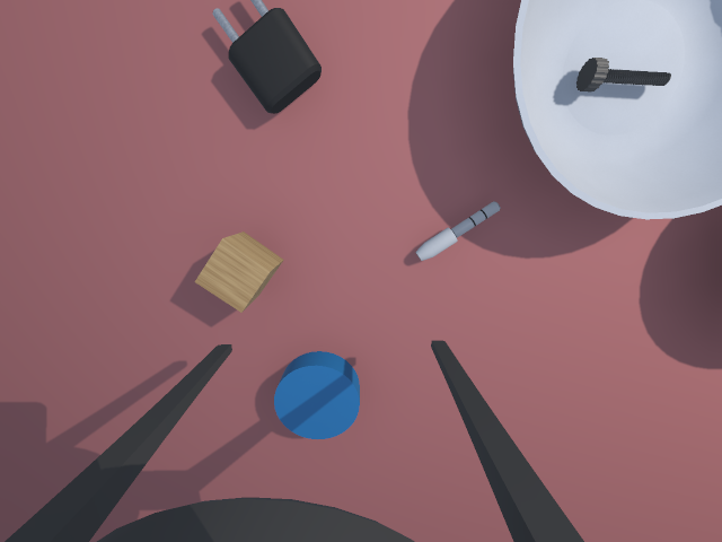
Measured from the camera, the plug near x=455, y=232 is 18 cm away.
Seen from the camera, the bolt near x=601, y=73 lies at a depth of 15 cm.
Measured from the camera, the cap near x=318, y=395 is 19 cm away.
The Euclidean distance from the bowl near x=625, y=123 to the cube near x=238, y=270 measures 22 cm.
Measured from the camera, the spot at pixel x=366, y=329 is 20 cm away.
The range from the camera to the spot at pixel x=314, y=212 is 18 cm.
